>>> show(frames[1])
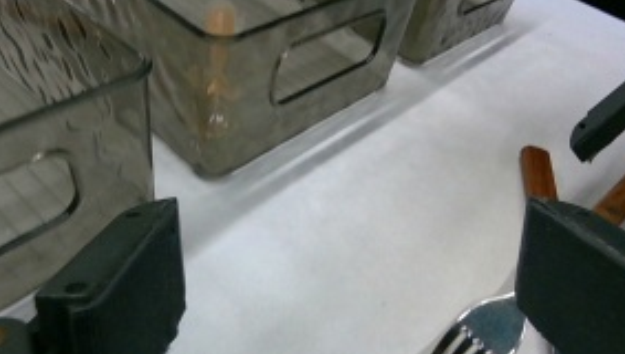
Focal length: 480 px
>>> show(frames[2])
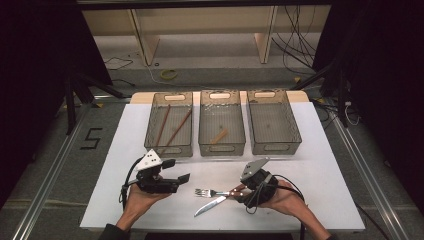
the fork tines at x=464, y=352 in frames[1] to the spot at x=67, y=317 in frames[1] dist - 6 inches
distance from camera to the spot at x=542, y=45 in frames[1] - 16 inches
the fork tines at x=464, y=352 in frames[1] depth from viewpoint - 7 inches
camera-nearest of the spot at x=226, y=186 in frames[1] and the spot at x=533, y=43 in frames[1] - The spot at x=226, y=186 in frames[1]
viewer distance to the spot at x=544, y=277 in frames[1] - 4 inches
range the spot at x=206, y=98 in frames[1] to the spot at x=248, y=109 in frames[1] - 1 inch
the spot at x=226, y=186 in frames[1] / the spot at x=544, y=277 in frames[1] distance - 6 inches
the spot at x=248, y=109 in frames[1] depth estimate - 8 inches
